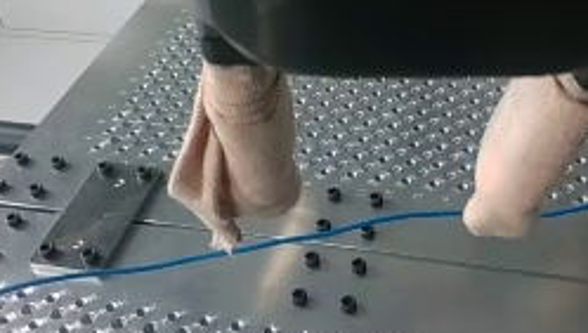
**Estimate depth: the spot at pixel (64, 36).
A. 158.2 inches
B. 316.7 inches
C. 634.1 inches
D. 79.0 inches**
D. 79.0 inches

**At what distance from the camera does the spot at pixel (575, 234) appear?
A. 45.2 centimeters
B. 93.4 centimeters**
A. 45.2 centimeters

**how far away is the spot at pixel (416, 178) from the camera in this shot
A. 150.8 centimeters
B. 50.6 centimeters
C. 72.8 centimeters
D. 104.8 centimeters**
B. 50.6 centimeters

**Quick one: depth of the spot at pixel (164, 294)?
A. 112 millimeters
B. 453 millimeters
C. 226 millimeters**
B. 453 millimeters

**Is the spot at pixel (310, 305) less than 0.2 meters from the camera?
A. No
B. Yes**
A. No

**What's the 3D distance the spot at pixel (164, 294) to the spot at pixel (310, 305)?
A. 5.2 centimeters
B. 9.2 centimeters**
B. 9.2 centimeters

